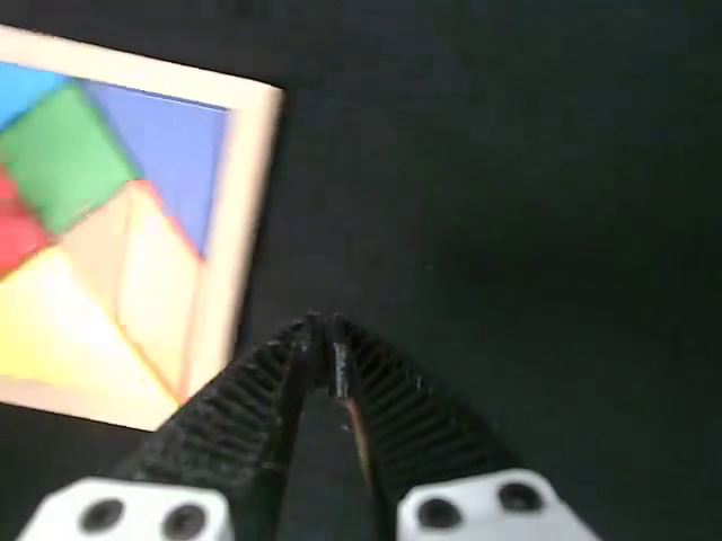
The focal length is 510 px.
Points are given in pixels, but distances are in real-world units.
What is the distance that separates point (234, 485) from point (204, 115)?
0.12 metres

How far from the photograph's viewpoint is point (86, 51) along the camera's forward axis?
0.518 feet

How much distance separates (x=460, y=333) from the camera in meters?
0.17

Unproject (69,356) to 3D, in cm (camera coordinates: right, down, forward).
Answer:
(-9.7, 3.2, 17.6)

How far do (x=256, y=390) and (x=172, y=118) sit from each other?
9.9 centimetres

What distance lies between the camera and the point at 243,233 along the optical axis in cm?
16.6

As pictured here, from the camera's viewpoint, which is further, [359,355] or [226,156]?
[226,156]

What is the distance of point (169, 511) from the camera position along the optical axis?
74 millimetres

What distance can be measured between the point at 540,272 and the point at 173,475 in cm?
12.9

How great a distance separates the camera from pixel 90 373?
17.7 cm

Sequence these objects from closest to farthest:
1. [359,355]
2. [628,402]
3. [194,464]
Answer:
[194,464] → [359,355] → [628,402]

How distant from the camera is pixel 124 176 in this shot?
163mm

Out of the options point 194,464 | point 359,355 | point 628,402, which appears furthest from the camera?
point 628,402

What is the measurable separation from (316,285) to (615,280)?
3.87 inches

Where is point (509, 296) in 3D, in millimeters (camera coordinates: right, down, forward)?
(52, 11, 171)

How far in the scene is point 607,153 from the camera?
0.16 metres

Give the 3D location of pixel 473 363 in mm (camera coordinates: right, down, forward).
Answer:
(41, 34, 175)

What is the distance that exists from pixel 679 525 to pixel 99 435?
21.2 cm

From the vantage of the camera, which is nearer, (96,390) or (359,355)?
(359,355)

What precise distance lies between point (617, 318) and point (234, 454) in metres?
0.14

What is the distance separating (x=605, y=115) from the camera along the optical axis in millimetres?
159

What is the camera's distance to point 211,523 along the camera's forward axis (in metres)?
0.07

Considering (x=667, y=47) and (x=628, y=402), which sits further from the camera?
(x=628, y=402)
